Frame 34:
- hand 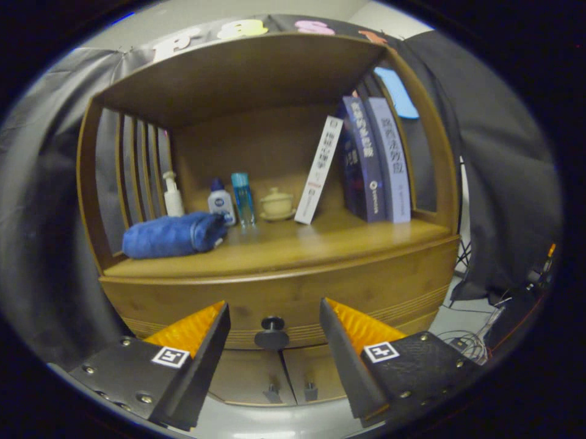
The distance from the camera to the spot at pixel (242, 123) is 19.6 inches.
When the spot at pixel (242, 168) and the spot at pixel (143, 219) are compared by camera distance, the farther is the spot at pixel (242, 168).
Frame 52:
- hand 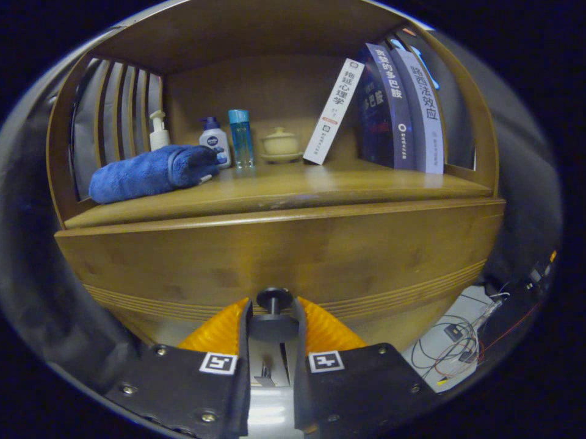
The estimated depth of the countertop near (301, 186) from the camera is 6.1 inches.
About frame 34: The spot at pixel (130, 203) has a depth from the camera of 12.0 inches.
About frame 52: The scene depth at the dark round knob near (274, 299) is 5.2 inches.
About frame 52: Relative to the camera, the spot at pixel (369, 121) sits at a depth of 12.3 inches.
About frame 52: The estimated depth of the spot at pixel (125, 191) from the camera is 6.8 inches.
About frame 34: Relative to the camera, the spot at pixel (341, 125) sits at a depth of 13.6 inches.
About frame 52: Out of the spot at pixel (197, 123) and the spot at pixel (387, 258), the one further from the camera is the spot at pixel (197, 123).
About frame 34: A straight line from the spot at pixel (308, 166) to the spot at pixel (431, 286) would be 17.8 inches long.
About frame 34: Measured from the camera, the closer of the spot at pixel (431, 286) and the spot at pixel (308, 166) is the spot at pixel (431, 286).
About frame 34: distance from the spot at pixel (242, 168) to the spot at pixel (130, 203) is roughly 12.4 inches
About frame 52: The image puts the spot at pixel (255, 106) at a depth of 15.7 inches.
